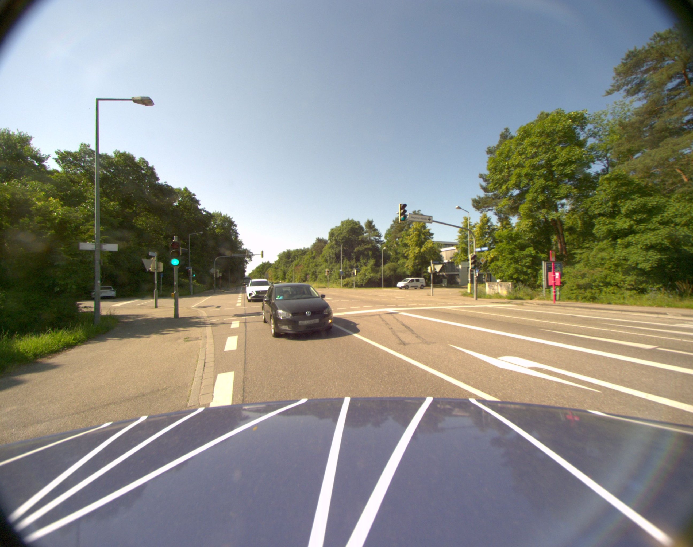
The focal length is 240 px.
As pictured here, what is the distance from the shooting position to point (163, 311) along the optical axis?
46.9 feet

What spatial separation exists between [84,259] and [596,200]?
2735 cm

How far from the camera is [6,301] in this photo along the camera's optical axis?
7076mm

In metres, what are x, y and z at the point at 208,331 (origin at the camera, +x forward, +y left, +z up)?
(8.46, 4.83, -1.92)

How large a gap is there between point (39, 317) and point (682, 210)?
27.9 m

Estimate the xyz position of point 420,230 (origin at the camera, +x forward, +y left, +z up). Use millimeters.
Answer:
(43370, -12911, 8139)

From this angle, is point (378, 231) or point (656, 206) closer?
point (656, 206)

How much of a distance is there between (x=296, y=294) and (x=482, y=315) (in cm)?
790

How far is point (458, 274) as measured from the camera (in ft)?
197

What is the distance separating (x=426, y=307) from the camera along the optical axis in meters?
13.5

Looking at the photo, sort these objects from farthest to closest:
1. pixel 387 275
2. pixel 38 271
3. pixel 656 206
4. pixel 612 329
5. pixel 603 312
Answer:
pixel 387 275
pixel 656 206
pixel 603 312
pixel 38 271
pixel 612 329

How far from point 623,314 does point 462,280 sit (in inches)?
1998

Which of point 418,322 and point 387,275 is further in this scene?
point 387,275

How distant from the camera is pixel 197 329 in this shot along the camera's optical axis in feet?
29.7

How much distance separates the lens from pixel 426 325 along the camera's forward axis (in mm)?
7914

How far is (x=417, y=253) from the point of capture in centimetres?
4218

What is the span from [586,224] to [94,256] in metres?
34.9

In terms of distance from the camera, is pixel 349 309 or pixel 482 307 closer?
pixel 349 309

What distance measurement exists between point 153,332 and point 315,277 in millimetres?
60662

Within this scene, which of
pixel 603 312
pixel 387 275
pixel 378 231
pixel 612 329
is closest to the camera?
pixel 612 329

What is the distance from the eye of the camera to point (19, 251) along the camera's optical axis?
7.42 metres

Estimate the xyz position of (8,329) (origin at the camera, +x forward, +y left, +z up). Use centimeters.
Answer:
(659, 918, -146)

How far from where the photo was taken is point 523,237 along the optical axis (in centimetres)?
2212
